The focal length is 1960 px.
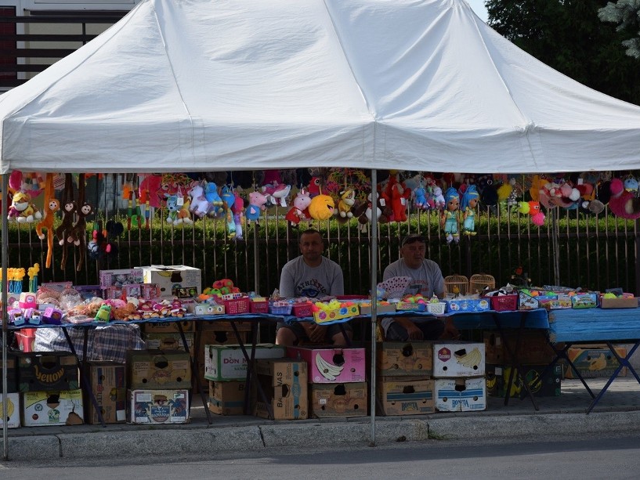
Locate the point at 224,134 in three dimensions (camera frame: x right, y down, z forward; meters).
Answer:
(-0.69, -0.76, 14.07)

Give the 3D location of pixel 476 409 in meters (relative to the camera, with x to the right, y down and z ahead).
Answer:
(1.33, 1.44, 16.58)

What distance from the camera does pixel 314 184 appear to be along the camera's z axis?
16.6 meters

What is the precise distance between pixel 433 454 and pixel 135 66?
12.4 feet

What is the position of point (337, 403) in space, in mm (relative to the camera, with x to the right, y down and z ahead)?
(141, 1340, 16009)

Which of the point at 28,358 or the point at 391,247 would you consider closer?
the point at 28,358

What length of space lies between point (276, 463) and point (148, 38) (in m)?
3.91

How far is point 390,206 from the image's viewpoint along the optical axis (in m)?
17.1

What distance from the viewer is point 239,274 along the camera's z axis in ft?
79.1

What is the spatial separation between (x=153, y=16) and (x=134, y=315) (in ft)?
8.92

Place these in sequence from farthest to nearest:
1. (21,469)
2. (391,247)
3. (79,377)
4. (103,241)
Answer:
(391,247) > (103,241) > (79,377) > (21,469)

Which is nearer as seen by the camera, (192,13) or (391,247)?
(192,13)

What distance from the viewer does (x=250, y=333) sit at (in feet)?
67.7

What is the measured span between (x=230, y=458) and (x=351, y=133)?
2.56 meters

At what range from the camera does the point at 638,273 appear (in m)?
25.1

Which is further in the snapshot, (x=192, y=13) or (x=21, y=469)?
(x=192, y=13)

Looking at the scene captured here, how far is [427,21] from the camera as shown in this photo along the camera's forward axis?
17.5 meters

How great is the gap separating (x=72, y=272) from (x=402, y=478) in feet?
34.9

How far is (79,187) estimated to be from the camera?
17510 mm

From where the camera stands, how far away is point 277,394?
15.8m

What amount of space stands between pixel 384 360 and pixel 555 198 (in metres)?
2.67

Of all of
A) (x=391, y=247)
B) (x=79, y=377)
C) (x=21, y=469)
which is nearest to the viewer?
(x=21, y=469)

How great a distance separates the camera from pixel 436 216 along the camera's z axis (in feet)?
86.6
